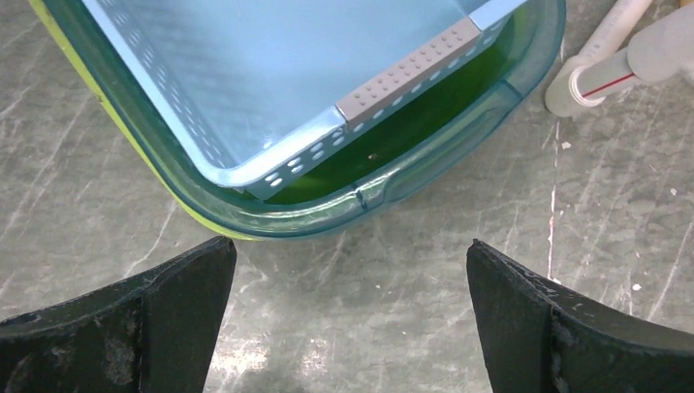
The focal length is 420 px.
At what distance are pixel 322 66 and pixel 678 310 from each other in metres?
0.38

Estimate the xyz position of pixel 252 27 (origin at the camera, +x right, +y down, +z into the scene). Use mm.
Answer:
(-65, -116, 291)

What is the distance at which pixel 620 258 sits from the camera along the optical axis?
0.36 m

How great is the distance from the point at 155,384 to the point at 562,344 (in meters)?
0.09

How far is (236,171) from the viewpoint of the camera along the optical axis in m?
0.18

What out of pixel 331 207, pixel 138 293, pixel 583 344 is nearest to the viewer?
pixel 583 344

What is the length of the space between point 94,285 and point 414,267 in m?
0.26

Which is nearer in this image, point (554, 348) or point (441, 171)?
point (554, 348)

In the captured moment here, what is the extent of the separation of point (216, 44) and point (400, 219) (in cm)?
19.4

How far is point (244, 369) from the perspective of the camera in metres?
0.34

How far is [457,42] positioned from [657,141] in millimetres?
293

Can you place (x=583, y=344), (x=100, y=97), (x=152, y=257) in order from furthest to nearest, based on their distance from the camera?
(x=152, y=257) > (x=100, y=97) > (x=583, y=344)

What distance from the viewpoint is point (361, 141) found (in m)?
0.34

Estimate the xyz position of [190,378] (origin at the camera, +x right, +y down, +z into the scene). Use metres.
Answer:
(-0.042, 0.049, 0.114)

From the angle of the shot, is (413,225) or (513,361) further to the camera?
(413,225)

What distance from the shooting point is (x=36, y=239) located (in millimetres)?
338

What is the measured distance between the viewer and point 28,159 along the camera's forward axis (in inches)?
13.39

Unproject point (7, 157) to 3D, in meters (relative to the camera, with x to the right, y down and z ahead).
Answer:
(-0.268, -0.031, 0.339)

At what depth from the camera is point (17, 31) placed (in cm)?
34.4

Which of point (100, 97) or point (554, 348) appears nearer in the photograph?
point (554, 348)

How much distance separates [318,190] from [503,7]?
18.2 centimetres

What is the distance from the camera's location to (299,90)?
27.9 centimetres

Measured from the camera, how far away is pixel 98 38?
0.23 m
